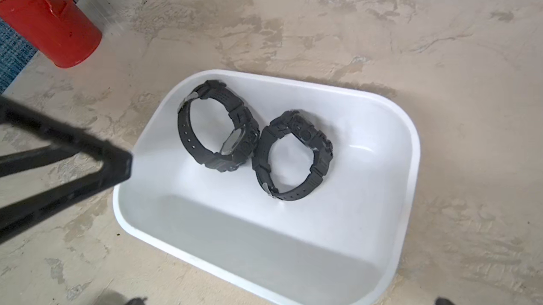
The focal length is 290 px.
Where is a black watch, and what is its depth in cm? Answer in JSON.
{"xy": [224, 161], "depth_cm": 27.3}
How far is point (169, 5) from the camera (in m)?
0.505
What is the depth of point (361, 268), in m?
0.244
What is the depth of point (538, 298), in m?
0.210
